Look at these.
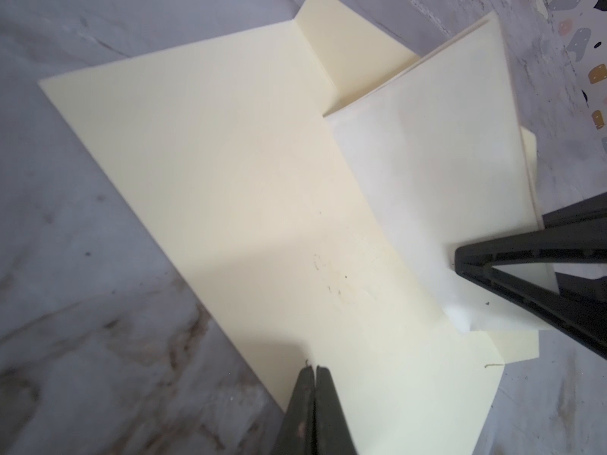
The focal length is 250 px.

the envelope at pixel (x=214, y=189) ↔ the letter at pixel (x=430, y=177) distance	9 centimeters
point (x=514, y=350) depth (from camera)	14 centimeters
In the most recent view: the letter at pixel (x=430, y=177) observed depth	11 centimeters
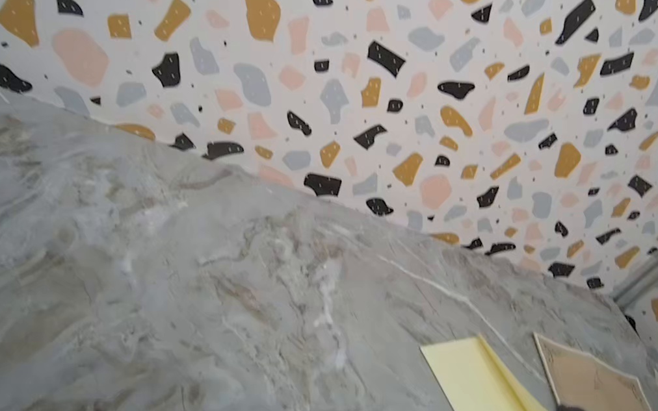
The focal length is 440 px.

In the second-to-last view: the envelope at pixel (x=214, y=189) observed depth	10 centimeters
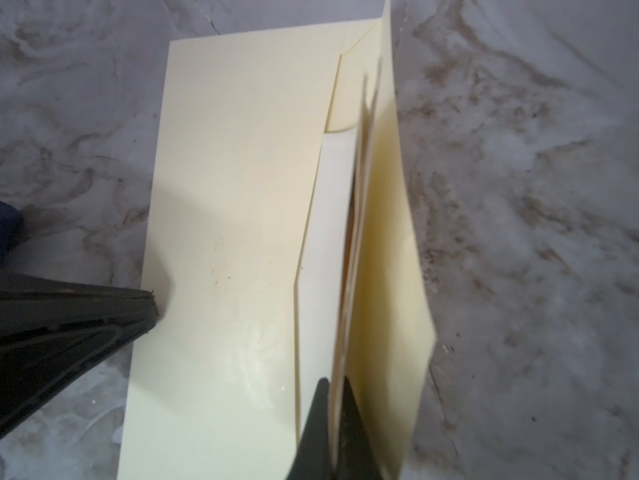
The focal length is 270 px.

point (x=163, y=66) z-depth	15 centimeters
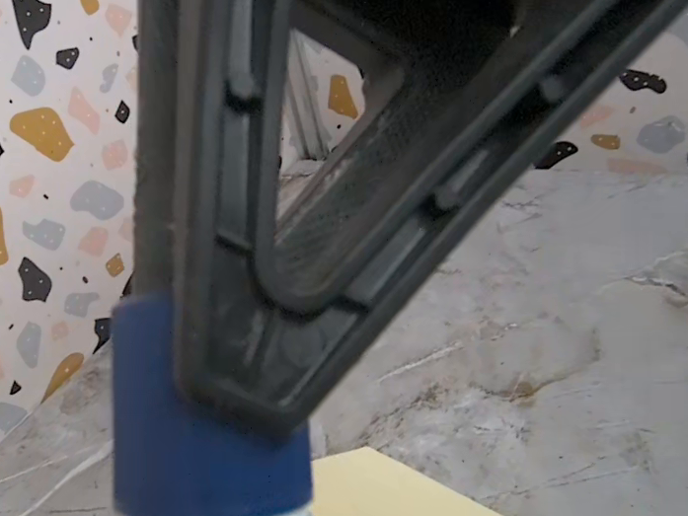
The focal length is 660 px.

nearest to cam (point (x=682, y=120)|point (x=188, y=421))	Point (x=188, y=421)
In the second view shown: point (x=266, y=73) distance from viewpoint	53 centimeters
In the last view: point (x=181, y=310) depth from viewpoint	7 centimeters
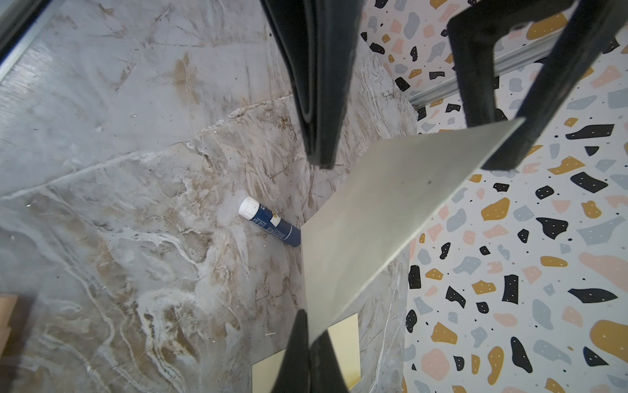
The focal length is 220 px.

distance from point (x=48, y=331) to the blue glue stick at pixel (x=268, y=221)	20 centimeters
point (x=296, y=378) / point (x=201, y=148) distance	26 centimeters
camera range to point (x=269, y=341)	30 centimeters
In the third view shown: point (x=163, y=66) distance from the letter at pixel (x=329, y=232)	12 centimeters
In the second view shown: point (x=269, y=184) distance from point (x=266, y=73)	14 centimeters
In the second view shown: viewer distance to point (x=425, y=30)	52 centimeters
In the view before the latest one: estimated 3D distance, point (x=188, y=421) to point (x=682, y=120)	70 centimeters
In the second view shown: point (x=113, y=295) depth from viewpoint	37 centimeters
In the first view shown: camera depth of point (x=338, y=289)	11 centimeters
